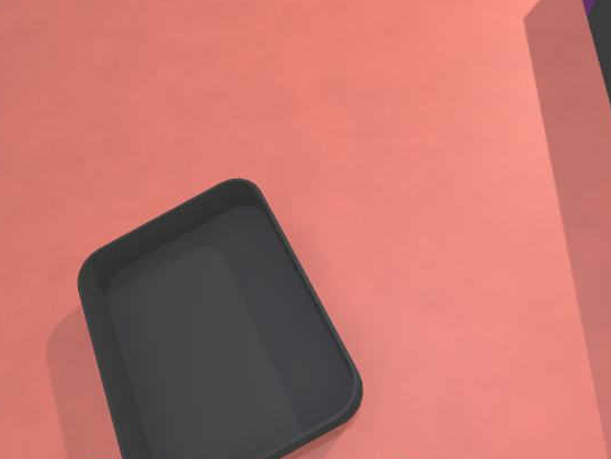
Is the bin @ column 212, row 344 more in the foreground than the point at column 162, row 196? Yes.
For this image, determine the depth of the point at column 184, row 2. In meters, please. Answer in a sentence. The distance between the lens and the point at column 184, row 2 is 0.727 meters.
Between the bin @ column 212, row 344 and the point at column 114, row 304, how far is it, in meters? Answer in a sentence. The straight-line distance between the point at column 114, row 304 and the bin @ column 212, row 344 is 0.129 meters.
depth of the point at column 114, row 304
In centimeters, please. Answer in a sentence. The camera sees the point at column 114, row 304 at a depth of 52.6 centimeters.
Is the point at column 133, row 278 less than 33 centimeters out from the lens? No.
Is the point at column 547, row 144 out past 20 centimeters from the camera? Yes.
